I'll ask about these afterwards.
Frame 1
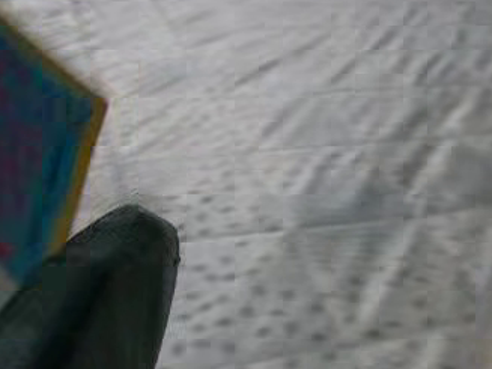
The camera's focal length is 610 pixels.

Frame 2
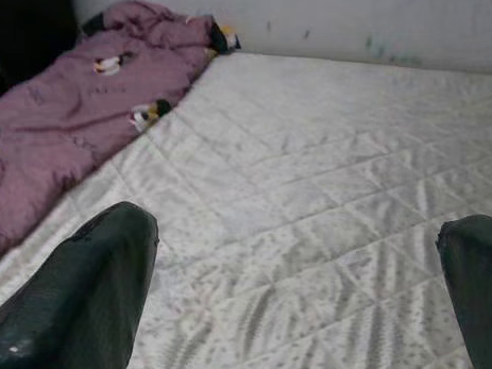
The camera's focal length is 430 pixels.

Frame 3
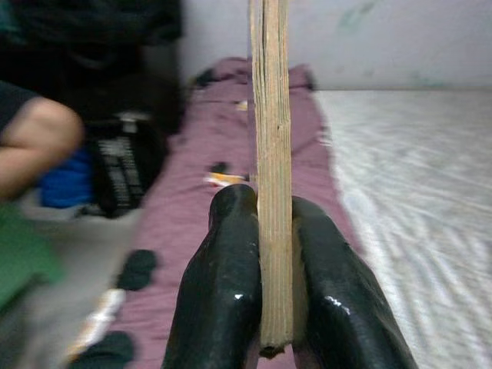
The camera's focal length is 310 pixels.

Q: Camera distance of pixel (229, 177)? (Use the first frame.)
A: around 44.2 centimetres
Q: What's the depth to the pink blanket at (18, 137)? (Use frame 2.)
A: around 87.9 centimetres
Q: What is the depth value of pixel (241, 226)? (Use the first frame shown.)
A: around 39.2 centimetres
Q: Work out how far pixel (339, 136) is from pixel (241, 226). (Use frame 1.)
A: around 15.1 centimetres
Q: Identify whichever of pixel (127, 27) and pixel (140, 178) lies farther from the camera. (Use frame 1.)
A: pixel (127, 27)
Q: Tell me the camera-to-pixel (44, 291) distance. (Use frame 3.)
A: around 95.6 centimetres
